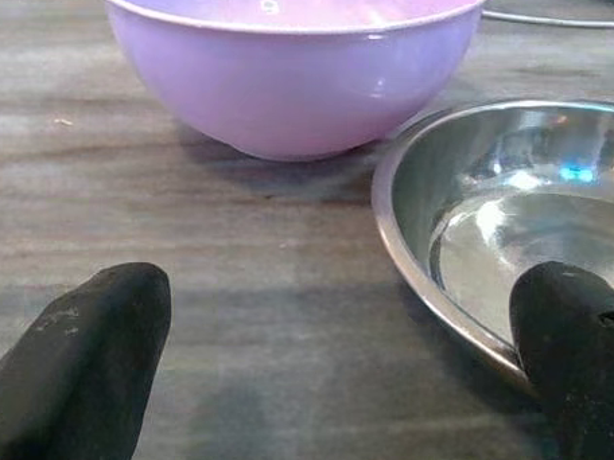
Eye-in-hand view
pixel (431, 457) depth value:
12.0 centimeters
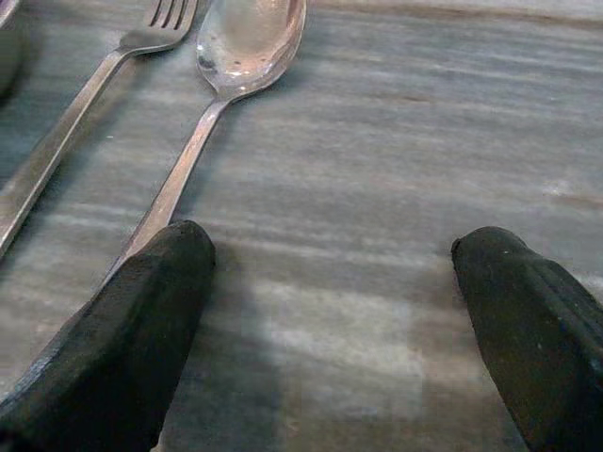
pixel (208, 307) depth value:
9.5 centimeters
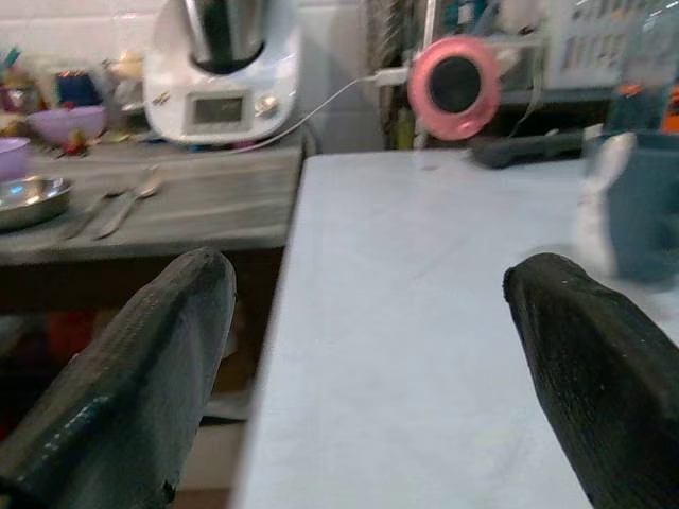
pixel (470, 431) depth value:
18.1 centimeters
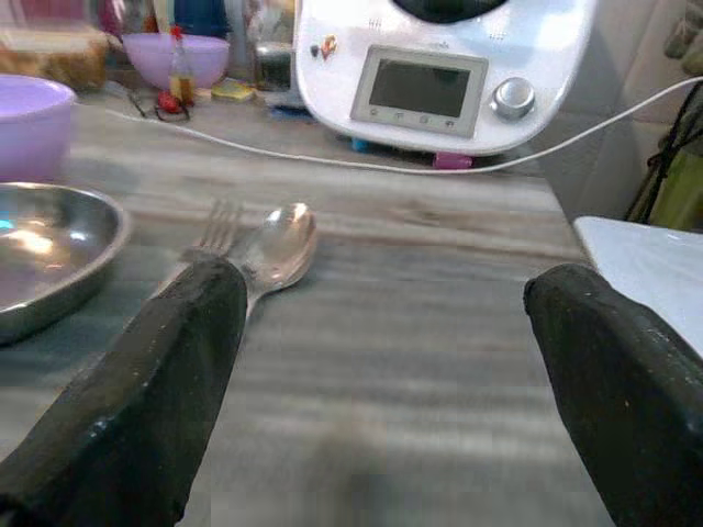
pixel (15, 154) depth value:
25.8 centimeters
